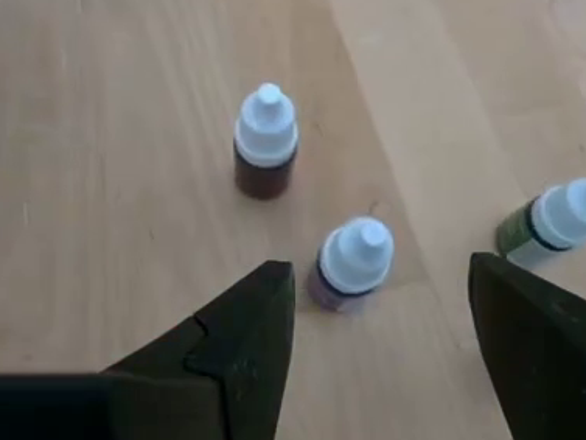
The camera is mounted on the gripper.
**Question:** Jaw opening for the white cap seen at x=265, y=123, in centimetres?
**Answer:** Approximately 1.6 centimetres.

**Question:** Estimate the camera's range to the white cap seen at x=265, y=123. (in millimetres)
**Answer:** Approximately 129 millimetres.

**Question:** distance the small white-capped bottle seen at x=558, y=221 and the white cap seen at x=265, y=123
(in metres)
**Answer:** Approximately 0.086 metres.

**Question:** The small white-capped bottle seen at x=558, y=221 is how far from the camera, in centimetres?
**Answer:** Approximately 14.1 centimetres.

